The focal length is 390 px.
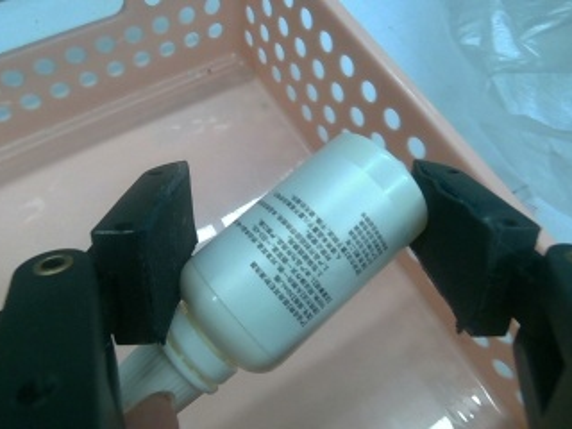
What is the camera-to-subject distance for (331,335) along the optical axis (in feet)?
0.60

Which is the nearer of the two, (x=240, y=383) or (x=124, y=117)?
(x=240, y=383)

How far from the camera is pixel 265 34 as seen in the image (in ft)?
0.67

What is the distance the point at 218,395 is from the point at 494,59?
266 mm

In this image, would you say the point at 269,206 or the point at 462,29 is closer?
the point at 269,206

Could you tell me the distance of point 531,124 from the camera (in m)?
0.24

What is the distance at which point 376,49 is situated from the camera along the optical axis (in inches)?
5.75

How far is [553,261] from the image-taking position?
0.06 metres

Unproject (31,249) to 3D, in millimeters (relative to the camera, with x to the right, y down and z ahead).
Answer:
(-124, 17, 185)

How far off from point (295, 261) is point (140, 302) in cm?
2.9

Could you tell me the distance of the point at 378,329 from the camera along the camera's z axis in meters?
0.19

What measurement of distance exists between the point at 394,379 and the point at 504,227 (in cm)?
13.5

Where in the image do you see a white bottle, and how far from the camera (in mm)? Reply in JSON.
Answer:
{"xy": [304, 260], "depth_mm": 70}

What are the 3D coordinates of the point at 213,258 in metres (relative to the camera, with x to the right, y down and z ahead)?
(-0.014, 0.008, 0.075)

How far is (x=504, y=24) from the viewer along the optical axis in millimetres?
274

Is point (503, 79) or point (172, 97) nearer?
point (172, 97)

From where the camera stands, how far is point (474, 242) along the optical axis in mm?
72

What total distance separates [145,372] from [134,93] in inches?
7.29
